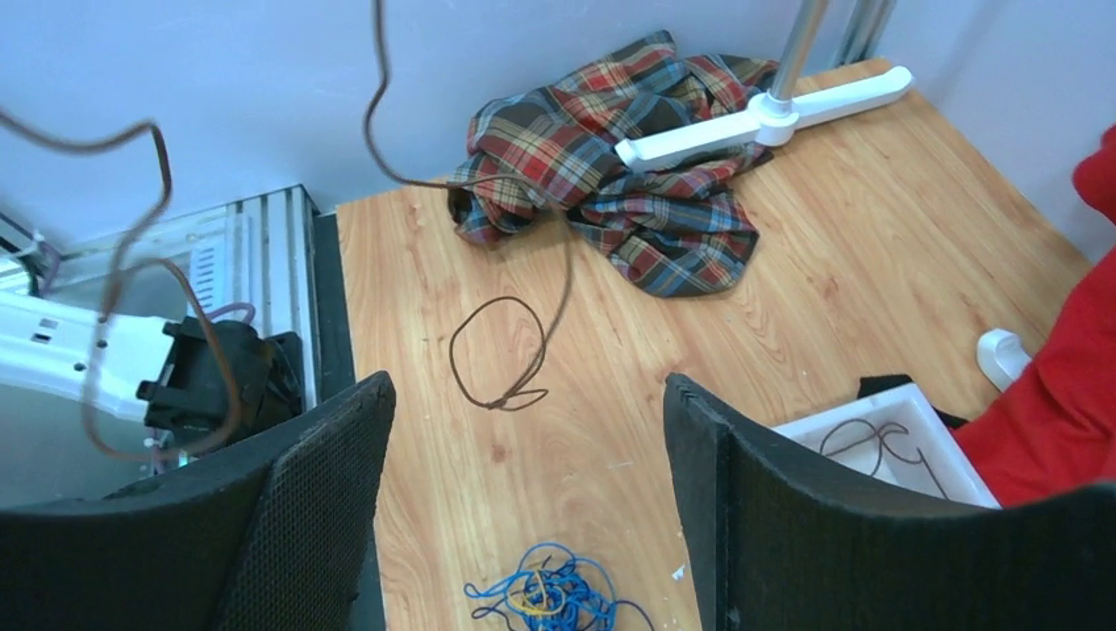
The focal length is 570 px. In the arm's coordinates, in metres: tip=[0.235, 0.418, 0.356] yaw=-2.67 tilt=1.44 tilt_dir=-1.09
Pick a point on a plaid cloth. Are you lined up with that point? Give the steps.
Plaid cloth: at (661, 220)
Spot straight below the gripper: (575, 574)
Offset right in the image ≈ 0.089 m
Offset up in the image ≈ 0.302 m
Image right, in the arm's axes = (cos(yaw), sin(yaw)) = (cos(-2.67), sin(-2.67)) = (-0.891, -0.454)
Image up, in the arm's axes = (-sin(yaw), cos(yaw)) = (0.454, -0.891)
Move = offset right · image right + offset up · image up = 0.089 · (-0.891, -0.454) + 0.302 · (0.454, -0.891) = (0.058, -0.309) m
New position = tip + move = (0.235, 0.418) + (0.058, -0.309) = (0.293, 0.109) m
Distance to move = √(0.058² + (-0.309)²) = 0.314 m
Lined up (within 0.02 m)? 0.314 ≥ 0.02, so no
